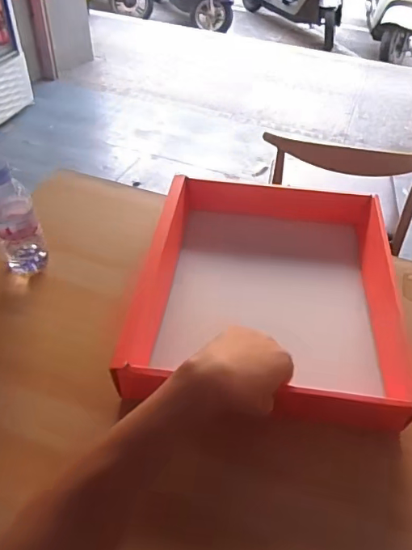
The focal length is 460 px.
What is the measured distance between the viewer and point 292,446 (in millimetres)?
538

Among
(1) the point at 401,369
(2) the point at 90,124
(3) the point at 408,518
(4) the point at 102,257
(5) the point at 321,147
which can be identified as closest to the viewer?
(3) the point at 408,518

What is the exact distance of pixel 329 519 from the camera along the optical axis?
0.523 m

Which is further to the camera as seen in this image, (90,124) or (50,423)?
(90,124)

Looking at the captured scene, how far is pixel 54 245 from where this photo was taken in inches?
29.46

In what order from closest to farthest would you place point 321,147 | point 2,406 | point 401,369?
point 401,369, point 2,406, point 321,147

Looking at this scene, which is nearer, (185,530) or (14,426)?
(185,530)

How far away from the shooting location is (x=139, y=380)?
559 mm

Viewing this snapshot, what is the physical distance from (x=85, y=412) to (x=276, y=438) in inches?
12.83

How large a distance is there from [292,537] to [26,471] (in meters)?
0.367

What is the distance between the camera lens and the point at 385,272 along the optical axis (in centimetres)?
64.7

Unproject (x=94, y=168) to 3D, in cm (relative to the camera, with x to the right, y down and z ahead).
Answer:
(-53.6, -52.8, 220.9)

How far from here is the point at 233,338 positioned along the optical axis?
47.5cm

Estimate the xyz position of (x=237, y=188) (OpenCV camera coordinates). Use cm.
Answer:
(6.0, -16.2, 82.5)

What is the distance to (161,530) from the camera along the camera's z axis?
1.636 ft

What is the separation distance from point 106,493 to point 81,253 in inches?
16.77

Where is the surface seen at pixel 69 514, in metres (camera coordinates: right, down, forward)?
(-0.112, 0.195, 0.427)

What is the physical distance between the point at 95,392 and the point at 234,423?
0.969 ft

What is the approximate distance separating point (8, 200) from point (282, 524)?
0.544m

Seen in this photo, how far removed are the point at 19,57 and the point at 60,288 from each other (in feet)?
7.495

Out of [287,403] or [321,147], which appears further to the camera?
[321,147]

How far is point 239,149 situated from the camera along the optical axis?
2350mm

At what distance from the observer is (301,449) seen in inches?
21.16
